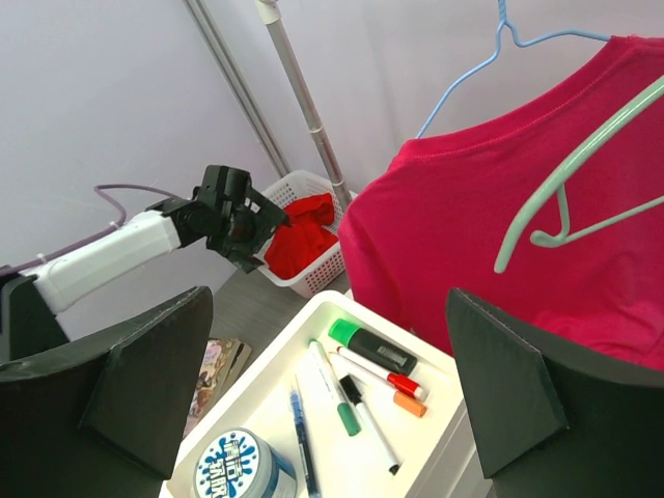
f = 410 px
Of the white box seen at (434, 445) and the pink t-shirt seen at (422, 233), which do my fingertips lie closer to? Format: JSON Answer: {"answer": "white box"}
